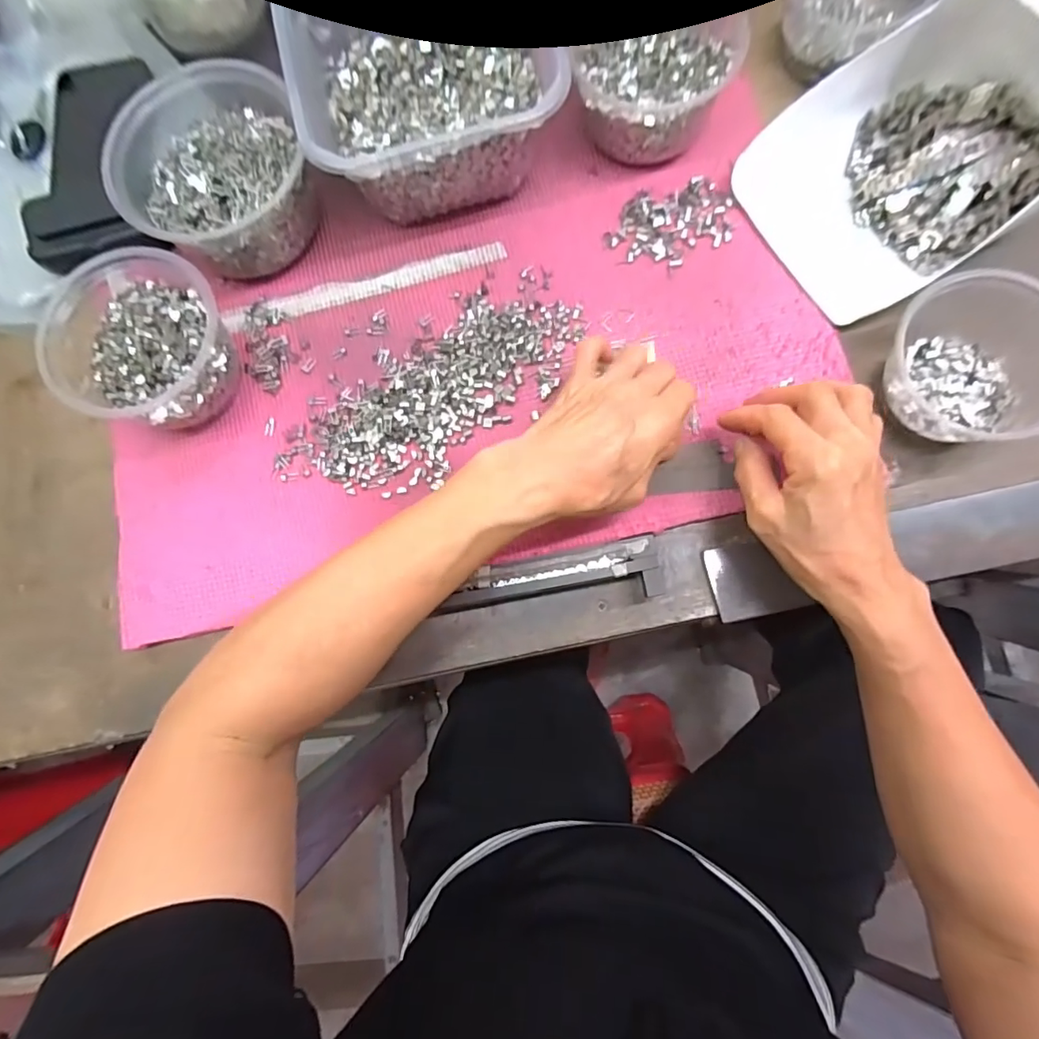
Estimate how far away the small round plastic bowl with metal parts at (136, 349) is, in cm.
35.8
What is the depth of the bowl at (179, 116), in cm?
36.9
